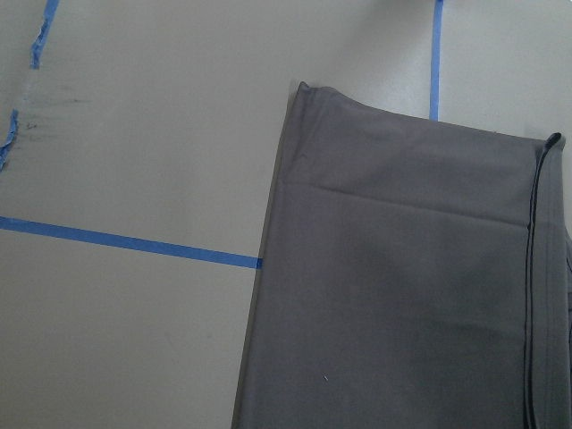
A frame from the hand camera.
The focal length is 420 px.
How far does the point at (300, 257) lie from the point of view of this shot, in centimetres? around 38.0 cm
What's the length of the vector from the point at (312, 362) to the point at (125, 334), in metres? around 0.158 m
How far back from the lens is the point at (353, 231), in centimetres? around 39.7 cm
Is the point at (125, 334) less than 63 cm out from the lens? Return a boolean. true
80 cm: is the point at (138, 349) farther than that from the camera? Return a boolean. false
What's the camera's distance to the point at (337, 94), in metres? around 0.432 m
